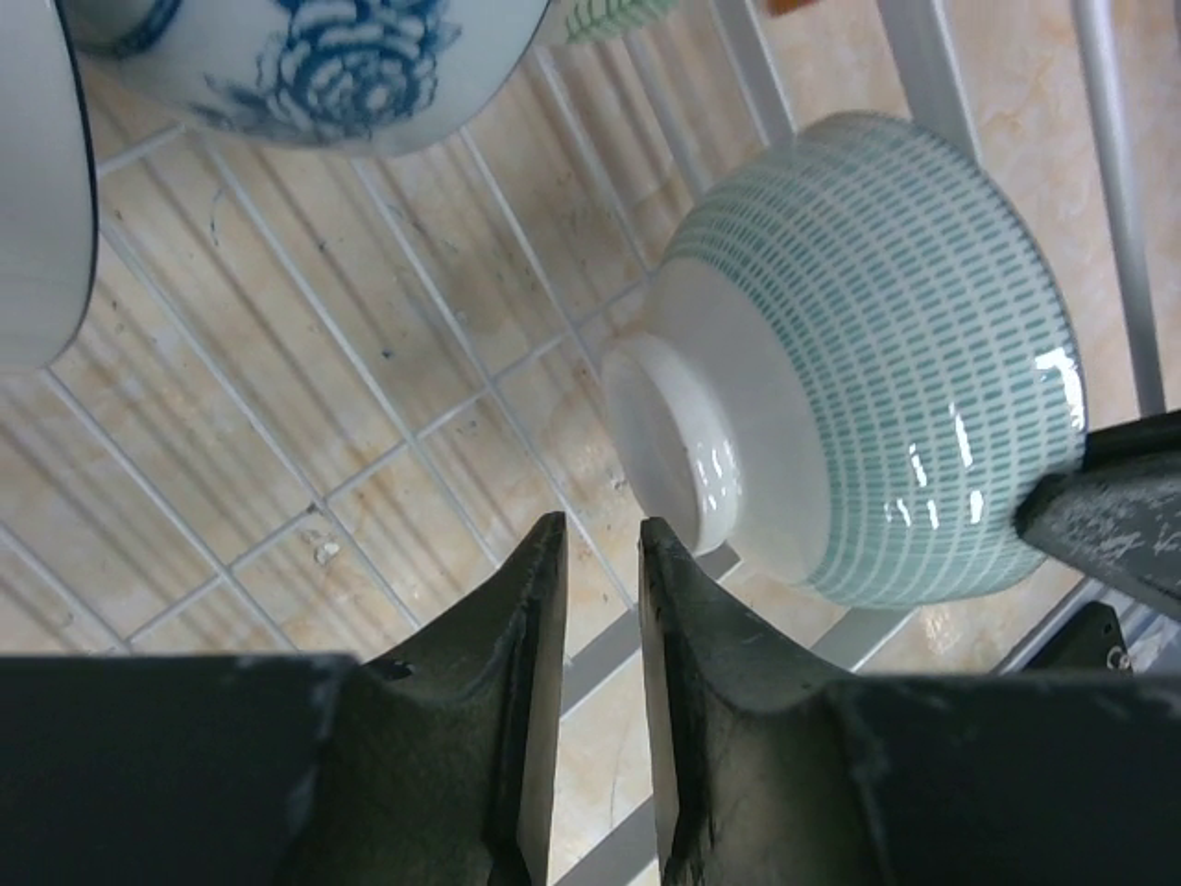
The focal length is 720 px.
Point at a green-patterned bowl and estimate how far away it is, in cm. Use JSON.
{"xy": [846, 388], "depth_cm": 12.0}
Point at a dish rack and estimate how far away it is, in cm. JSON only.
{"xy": [925, 59], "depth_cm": 15.3}
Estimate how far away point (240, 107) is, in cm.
10.7
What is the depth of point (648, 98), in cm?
24.0
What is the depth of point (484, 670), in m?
0.074
